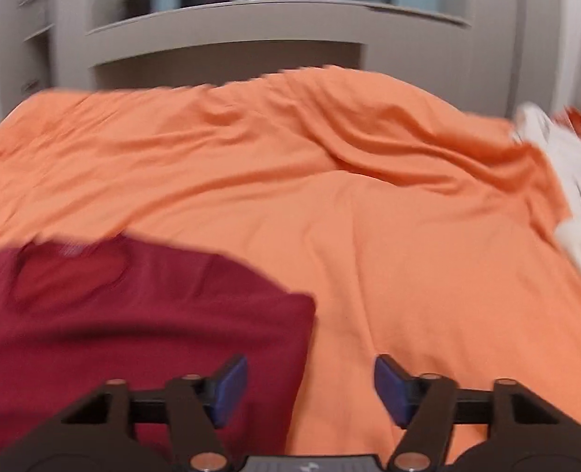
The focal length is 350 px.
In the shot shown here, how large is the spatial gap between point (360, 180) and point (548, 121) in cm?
54.0

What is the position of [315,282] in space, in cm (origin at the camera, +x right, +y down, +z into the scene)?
(2.2, 4.1, 30.6)

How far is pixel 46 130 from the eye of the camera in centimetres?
89.7

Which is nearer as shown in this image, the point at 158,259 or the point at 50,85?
the point at 158,259

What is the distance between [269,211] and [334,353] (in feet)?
0.775

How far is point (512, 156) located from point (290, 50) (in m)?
1.382

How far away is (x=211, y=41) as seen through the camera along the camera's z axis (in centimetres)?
141.3

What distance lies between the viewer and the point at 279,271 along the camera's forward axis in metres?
0.322

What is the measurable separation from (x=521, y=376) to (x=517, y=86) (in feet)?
5.695

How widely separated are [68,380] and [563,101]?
2.058 m

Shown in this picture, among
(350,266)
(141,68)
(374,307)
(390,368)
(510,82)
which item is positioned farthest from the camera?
(141,68)

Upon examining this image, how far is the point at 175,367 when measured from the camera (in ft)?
0.650

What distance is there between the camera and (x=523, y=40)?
1.208 m

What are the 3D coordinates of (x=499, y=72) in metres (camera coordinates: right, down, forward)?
(0.980, -0.833, 1.320)

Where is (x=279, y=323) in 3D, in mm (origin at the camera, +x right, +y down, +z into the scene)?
(-8, 60, 233)

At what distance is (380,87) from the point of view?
0.609 metres

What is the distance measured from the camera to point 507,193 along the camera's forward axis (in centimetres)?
48.4

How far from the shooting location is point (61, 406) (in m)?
0.168

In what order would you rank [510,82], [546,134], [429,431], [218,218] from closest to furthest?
1. [429,431]
2. [218,218]
3. [546,134]
4. [510,82]

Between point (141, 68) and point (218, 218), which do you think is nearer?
point (218, 218)

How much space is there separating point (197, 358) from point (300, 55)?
1697 mm

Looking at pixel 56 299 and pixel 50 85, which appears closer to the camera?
pixel 56 299

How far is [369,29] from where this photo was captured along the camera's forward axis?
1331mm
